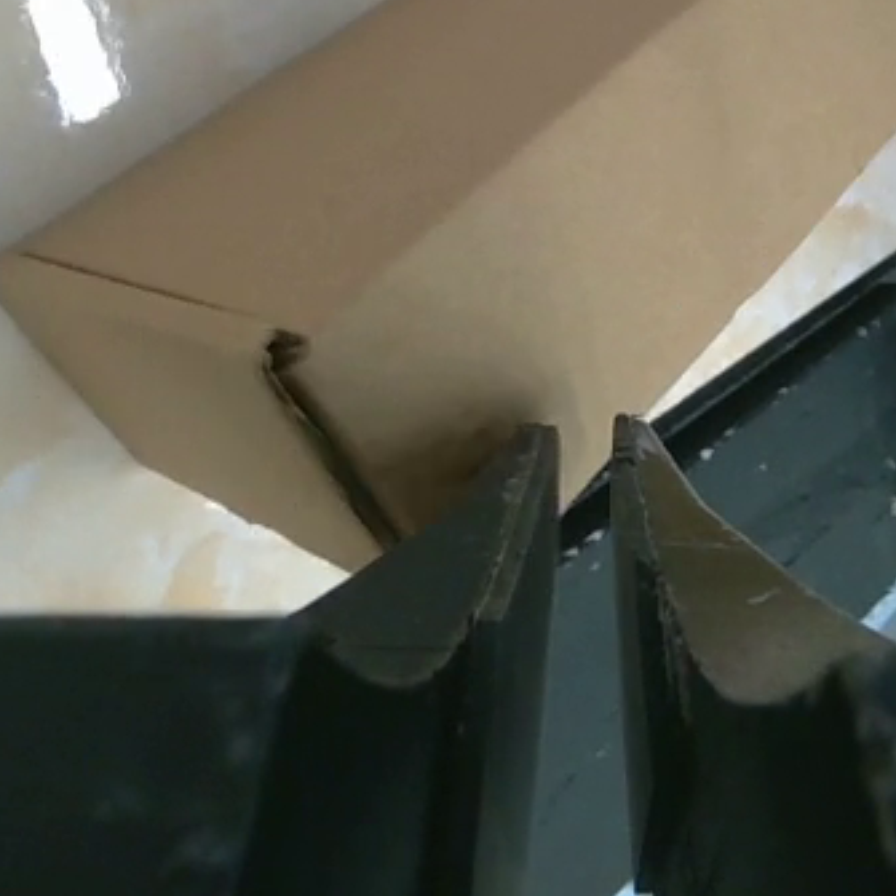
The box located at x=490, y=215 left of the gripper? Return a boolean.
Answer:
True
the depth at the box located at x=490, y=215? Roughly is fine. Don't use digits.
Answer:
Fourteen centimetres
